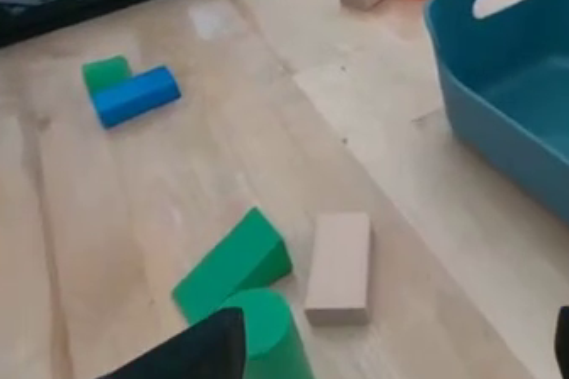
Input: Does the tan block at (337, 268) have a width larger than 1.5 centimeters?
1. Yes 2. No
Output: 1.
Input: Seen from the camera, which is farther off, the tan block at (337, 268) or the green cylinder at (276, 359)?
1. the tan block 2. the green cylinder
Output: 1.
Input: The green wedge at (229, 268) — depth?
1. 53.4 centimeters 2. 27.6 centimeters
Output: 2.
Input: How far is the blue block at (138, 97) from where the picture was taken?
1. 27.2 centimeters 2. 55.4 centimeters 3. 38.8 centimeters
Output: 3.
